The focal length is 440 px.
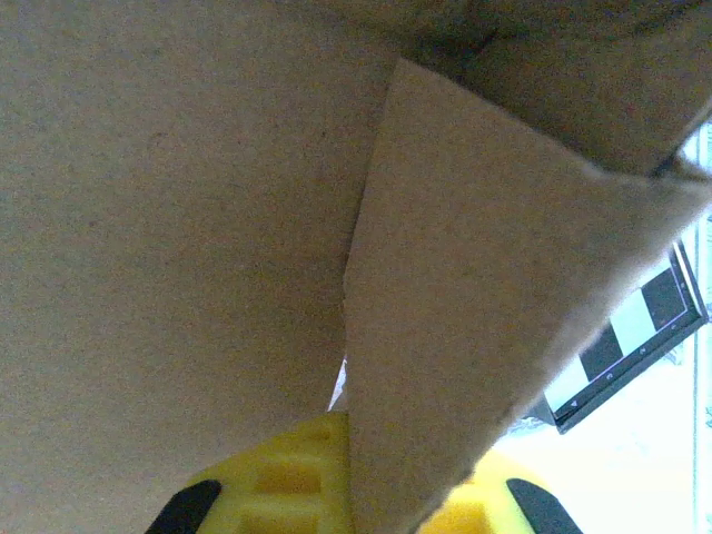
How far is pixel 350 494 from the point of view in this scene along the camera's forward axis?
61 mm

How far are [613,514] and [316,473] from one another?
42.0 cm

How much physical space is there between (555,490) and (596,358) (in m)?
0.12

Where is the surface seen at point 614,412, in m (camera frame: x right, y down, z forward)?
(0.226, 0.127, 0.378)

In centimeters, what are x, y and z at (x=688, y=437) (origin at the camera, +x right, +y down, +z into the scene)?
(31.4, 16.2, 40.9)

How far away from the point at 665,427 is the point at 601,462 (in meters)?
0.08

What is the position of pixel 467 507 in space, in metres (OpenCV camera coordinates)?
(0.015, 0.033, 0.059)

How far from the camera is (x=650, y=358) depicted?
33.8 centimetres

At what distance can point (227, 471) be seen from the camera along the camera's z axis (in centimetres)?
6.7

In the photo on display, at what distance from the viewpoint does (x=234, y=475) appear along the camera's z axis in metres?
0.07

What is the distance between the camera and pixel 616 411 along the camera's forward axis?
37.9 cm

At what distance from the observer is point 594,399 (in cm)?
31.7

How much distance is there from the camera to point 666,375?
40.2 centimetres

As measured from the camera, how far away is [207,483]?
6.4cm

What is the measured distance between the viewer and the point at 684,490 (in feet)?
1.32
